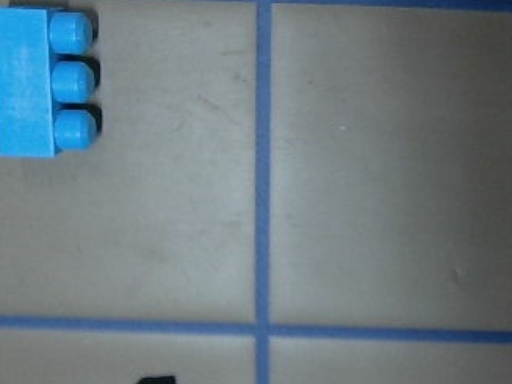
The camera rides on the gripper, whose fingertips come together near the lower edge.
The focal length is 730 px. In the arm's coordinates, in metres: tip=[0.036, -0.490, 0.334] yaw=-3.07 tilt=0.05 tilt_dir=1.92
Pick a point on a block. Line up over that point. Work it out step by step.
Block: at (41, 88)
Where the gripper would land: (362, 128)
Offset right in the picture ~ -0.203 m
Offset up in the picture ~ 0.037 m
Picture right, in the arm's axes = (cos(yaw), sin(yaw)) = (cos(-3.07), sin(-3.07)) = (-0.997, -0.072)
Picture up, in the arm's axes = (-sin(yaw), cos(yaw)) = (0.072, -0.997)
Move = offset right * picture right + offset up * picture up = -0.203 * (-0.997, -0.072) + 0.037 * (0.072, -0.997) = (0.205, -0.022) m
Goal = tip + move = (0.036, -0.490) + (0.205, -0.022) = (0.241, -0.512) m
Distance to move = sqrt(0.205**2 + (-0.022)**2) = 0.206 m
Lined up before moving (within 0.02 m)? 0.206 >= 0.02, so no
